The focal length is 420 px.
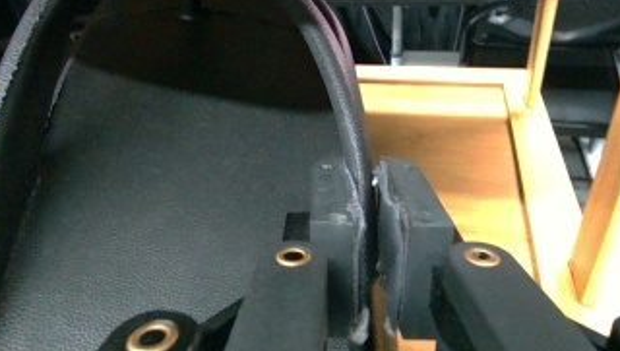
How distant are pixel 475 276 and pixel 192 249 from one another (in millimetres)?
94

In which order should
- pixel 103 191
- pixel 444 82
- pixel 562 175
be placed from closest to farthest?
pixel 103 191
pixel 562 175
pixel 444 82

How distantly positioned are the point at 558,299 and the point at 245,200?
10.6 centimetres

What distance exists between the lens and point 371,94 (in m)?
0.273

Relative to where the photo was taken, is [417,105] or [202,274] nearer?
[202,274]

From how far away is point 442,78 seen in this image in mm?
279

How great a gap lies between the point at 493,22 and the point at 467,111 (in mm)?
820

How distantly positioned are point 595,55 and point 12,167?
4.546 ft

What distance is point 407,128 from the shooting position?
23.2cm

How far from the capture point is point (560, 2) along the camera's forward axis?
32.25 inches

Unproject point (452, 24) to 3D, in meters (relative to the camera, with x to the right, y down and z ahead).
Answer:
(0.622, -0.660, 1.796)

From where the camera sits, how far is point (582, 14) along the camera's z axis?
2.844 ft

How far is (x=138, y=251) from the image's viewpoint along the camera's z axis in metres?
0.138

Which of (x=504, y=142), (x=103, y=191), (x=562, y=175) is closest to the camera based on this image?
(x=103, y=191)

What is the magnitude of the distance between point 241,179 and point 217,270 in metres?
0.037

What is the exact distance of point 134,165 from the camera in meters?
0.164

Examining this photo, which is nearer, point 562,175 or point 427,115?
point 562,175

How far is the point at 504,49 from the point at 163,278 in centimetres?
111.2

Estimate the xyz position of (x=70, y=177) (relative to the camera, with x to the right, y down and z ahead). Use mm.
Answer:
(-92, 1, 165)

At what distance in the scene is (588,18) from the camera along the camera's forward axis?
882mm

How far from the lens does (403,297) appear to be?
7.7 centimetres

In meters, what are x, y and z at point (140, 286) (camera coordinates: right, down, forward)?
(-0.051, 0.033, 0.129)
